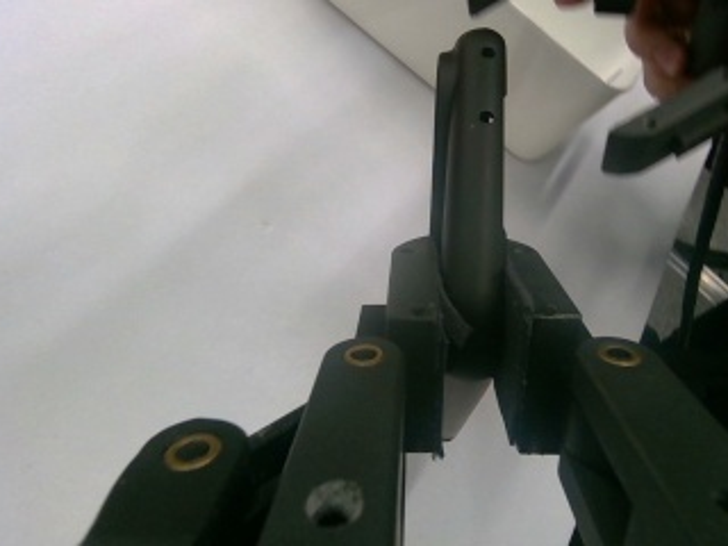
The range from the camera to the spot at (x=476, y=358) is 9.3 cm.
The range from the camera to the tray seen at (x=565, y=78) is 28.8 cm.
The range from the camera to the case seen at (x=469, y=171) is 9.9 cm.
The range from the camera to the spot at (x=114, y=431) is 22.9 cm.
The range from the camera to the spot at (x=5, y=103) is 26.6 cm.
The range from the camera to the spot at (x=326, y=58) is 34.0 cm.
